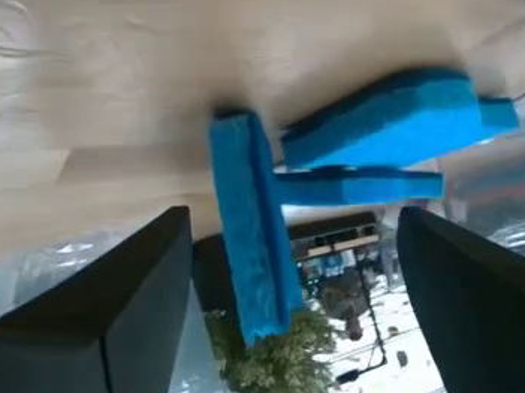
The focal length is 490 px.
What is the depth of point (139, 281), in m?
0.072
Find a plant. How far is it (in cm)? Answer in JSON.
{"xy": [274, 372], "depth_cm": 46.3}
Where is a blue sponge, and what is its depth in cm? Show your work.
Pixel: (416, 115)
Edges: (286, 158), (475, 95)
Size in pixels = √((475 − 286)² + (158 − 95)²) = 199 px
Physical size ≈ 7.4 cm
Depth = focal length × physical size / size in pixels = 490 × 7.4 / 199 = 18.2 cm
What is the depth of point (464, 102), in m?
0.173
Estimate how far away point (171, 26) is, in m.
0.102
